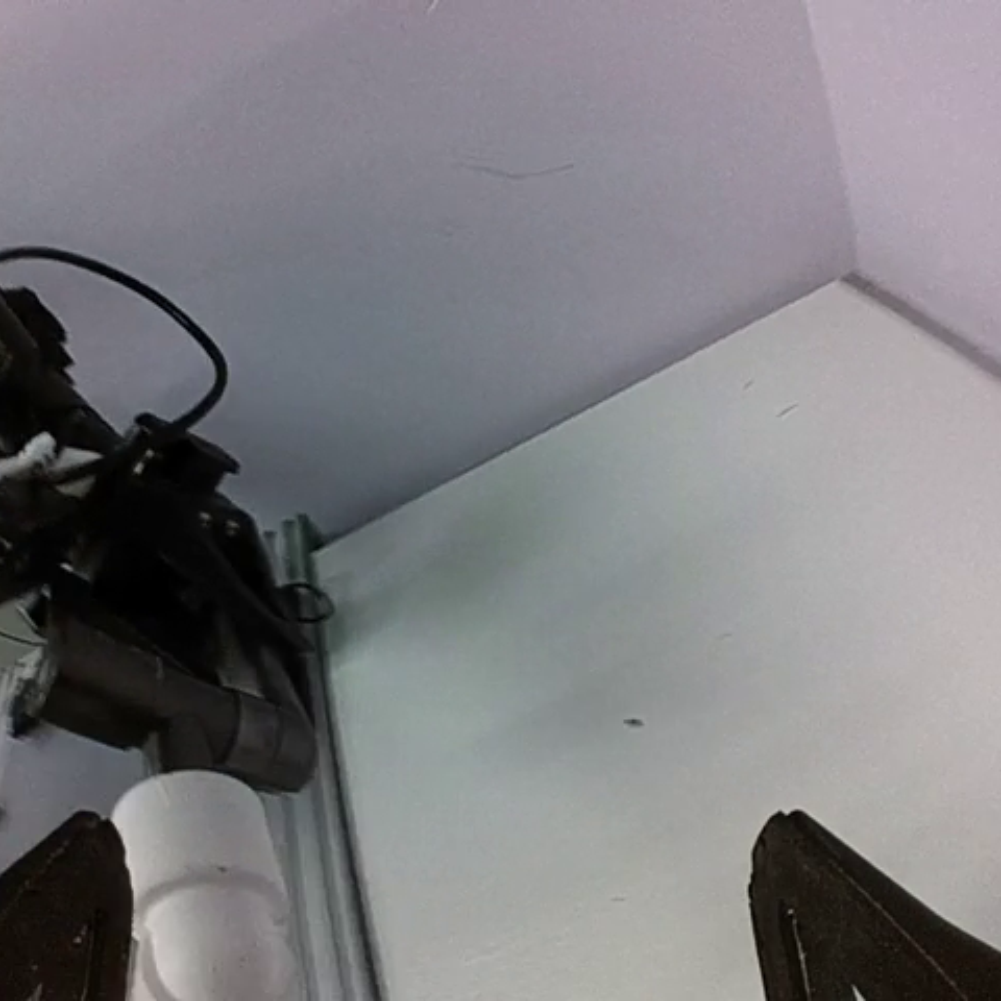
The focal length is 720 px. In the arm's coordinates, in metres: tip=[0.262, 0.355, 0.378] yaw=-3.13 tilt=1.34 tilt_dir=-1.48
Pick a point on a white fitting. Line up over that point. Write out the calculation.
White fitting: pixel (207, 881)
Where the gripper would land: below the picture
Gap right in the picture ≈ -0.062 m
Gap up in the picture ≈ 0.008 m
Picture right, in the arm's axes = (cos(yaw), sin(yaw)) = (cos(-3.13), sin(-3.13)) = (-1.000, -0.012)
Picture up, in the arm's axes = (-sin(yaw), cos(yaw)) = (0.012, -1.000)
Move = gap right × picture right + gap up × picture up = -0.062 × (-1.000, -0.012) + 0.008 × (0.012, -1.000) = (0.062, -0.007) m
Target = tip + move = (0.262, 0.355) + (0.062, -0.007) = (0.324, 0.348) m
Distance to move = √(0.062² + (-0.007)²) = 0.062 m
Lined up before moving (within 0.02 m)? 0.062 ≥ 0.02, so no
